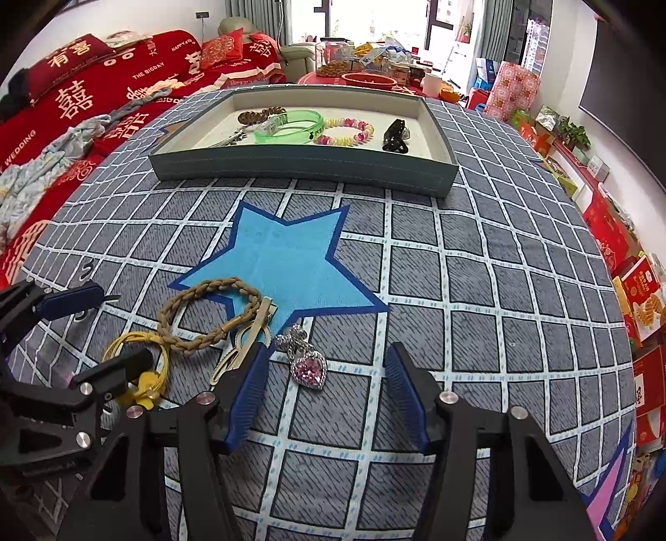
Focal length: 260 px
1. Can you measure the surface at (479,177) to the surface at (535,331) (centimetres)? A rough figure will do. Answer in JSON.
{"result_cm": 17}
2. The blue star at (283,261) — depth (centimetres)? A rough figure will do. Answer in JSON.
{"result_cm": 16}
3. How much deeper does the pink heart pendant at (308,367) sit in the image than the surface at (505,415) (centimetres)? A rough figure will do. Answer in JSON.
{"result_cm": 6}
4. The grey-green tray at (299,168) is how far from the camera (centimetres)? A rough figure will do. Answer in JSON.
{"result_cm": 19}
5. Find the distance between the surface at (526,356) and the camera. Give it in centimetres. A rough figure will do. Answer in JSON.
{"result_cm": 12}
6. How far off is the surface at (535,331) from whoever took this picture (centimetres)? A rough figure will do. Answer in JSON.
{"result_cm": 13}
